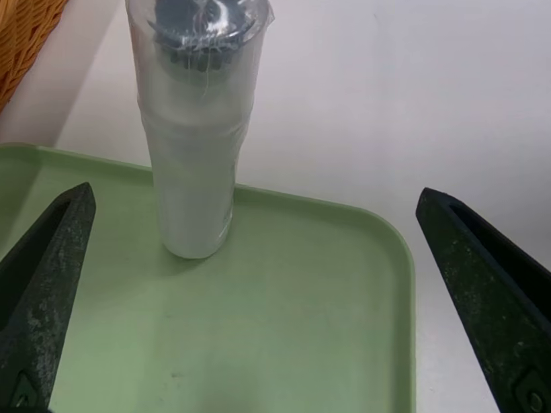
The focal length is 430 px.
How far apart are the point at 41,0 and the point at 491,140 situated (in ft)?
1.045

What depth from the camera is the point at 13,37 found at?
0.811 ft

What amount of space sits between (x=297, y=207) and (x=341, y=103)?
9.4 cm

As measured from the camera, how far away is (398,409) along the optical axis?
219 millimetres

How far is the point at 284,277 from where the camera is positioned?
24.4cm

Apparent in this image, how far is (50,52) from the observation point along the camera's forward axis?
0.304 m

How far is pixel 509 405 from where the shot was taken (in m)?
0.088

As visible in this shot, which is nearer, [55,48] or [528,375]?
[528,375]

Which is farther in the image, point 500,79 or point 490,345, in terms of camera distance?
point 500,79

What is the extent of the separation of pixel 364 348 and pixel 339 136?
13.8 centimetres

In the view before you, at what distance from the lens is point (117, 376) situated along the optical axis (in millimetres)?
205

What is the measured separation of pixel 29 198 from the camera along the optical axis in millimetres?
242

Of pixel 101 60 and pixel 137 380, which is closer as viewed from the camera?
pixel 137 380

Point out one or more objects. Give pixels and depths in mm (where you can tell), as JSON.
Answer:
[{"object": "clear grey cap", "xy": [195, 125]}, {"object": "smooth pale green tray", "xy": [224, 360], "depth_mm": 217}]

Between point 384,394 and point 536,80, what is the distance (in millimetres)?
268

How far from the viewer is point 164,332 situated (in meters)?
0.218

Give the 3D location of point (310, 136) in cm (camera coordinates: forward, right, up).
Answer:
(29.6, 2.2, 4.6)

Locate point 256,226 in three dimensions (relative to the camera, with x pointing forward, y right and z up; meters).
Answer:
(0.256, -0.012, -0.012)
